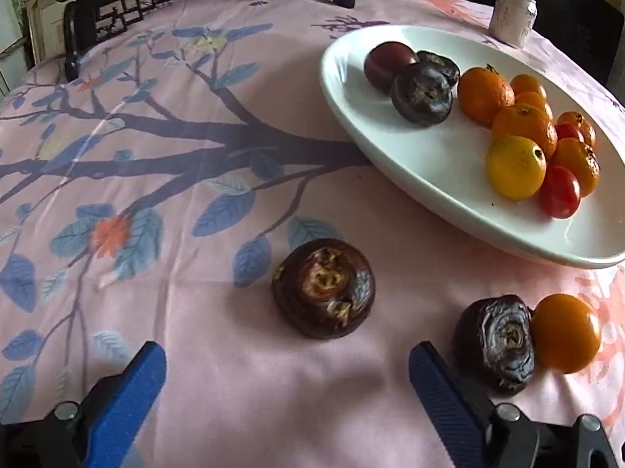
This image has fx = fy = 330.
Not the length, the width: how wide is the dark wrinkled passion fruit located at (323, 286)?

About 3.9 cm.

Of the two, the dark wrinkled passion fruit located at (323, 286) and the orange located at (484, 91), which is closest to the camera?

The dark wrinkled passion fruit.

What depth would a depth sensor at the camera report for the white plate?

About 17.1 cm.

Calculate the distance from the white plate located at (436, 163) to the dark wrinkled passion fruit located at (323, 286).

About 10.9 cm.

